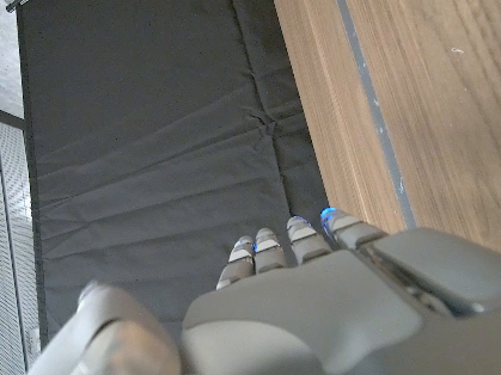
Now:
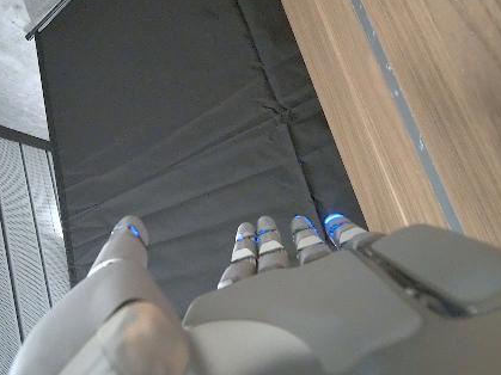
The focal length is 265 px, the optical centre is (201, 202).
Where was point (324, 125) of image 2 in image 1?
[308, 142]
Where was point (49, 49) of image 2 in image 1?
[31, 25]
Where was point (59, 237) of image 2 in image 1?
[29, 225]
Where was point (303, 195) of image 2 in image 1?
[281, 209]
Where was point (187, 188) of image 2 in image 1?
[166, 189]
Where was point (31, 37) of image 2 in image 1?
[12, 9]
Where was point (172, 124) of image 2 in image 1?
[156, 122]
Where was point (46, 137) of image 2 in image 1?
[23, 118]
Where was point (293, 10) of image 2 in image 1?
[287, 22]
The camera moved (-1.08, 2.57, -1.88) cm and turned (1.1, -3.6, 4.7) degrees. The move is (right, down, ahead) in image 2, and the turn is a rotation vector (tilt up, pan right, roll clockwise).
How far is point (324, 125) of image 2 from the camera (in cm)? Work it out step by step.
Same point in image 1: (308, 142)
Lens distortion: small, but non-square pixels can throw off triangulation
Depth by eye ≈ 58.4 cm
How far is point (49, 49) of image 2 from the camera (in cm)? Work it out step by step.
Same point in image 1: (31, 25)
Lens distortion: small, but non-square pixels can throw off triangulation
Depth by eye ≈ 103.5 cm
